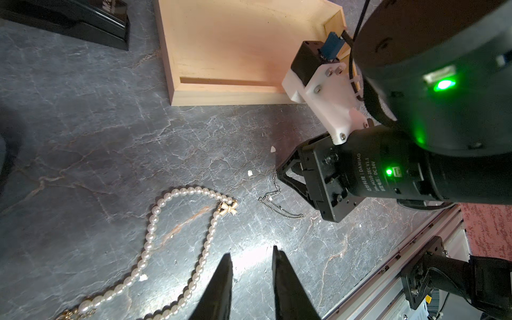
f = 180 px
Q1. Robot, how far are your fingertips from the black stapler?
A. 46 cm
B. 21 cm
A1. B.

